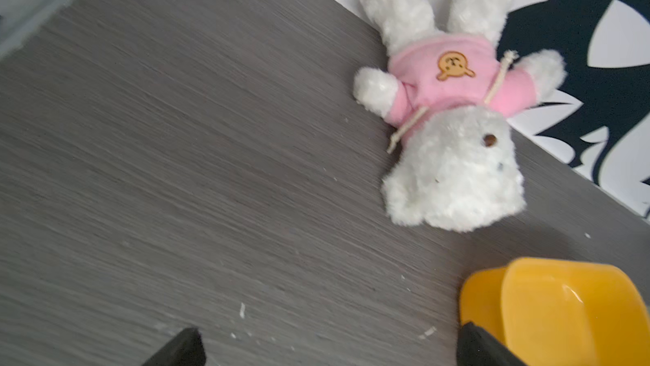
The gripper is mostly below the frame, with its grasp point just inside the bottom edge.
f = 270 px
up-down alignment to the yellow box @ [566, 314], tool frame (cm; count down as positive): 20.5
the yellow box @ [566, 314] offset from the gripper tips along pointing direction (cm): 18.4
